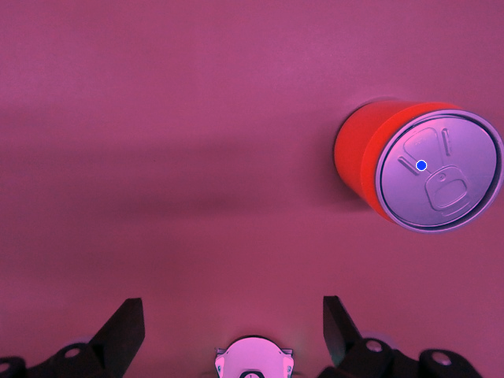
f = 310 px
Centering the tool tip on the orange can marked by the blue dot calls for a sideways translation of 9.0 inches to the right.
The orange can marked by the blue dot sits 15.2 inches from the camera.
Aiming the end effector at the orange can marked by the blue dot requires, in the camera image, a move up.
